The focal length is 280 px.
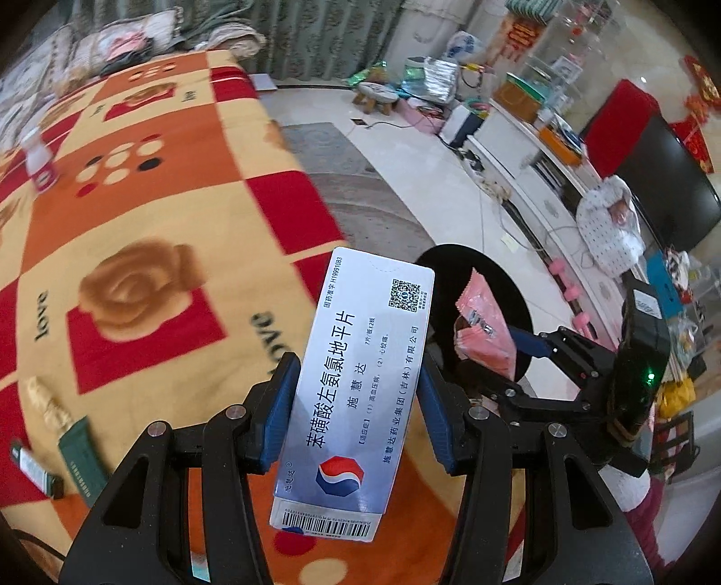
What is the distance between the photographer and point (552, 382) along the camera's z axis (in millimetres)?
930

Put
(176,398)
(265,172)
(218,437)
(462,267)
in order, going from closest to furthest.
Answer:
(218,437)
(176,398)
(265,172)
(462,267)

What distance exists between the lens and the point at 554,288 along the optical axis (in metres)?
1.22

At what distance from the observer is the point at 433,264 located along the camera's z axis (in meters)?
0.35

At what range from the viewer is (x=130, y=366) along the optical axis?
16.5 centimetres

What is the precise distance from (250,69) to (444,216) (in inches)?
63.35

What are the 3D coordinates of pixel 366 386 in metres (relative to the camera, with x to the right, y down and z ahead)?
(0.003, 0.035, 0.100)

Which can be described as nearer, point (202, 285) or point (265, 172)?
point (202, 285)

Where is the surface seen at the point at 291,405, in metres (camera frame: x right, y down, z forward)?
(-0.025, 0.042, 0.098)

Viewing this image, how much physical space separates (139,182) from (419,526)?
1.537 ft

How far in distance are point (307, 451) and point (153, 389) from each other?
0.524 feet

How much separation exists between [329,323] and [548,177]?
1670 millimetres

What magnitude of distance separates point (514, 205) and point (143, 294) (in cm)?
172.1

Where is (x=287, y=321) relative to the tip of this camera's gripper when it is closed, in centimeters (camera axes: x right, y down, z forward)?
(-5.7, -1.2, 9.6)

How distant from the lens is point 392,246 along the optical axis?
98.1cm

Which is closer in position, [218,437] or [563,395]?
[218,437]

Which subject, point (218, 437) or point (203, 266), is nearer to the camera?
point (218, 437)

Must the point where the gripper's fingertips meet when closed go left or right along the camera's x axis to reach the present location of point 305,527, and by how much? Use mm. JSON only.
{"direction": "left", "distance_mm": 20}

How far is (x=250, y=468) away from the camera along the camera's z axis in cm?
6.3

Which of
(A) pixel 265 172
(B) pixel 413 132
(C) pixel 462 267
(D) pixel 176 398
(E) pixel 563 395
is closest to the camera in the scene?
(D) pixel 176 398

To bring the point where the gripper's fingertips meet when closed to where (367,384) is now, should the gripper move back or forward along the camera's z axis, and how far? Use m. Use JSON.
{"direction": "back", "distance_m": 0.030}

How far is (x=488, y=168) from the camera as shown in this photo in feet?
4.72

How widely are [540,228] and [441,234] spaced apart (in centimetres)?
72.3

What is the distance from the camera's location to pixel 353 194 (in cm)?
106.0

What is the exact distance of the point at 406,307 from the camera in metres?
0.11

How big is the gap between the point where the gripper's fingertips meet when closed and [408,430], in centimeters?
11.7

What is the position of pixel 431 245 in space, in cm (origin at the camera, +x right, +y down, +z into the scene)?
(28.7, -19.0, 104.2)
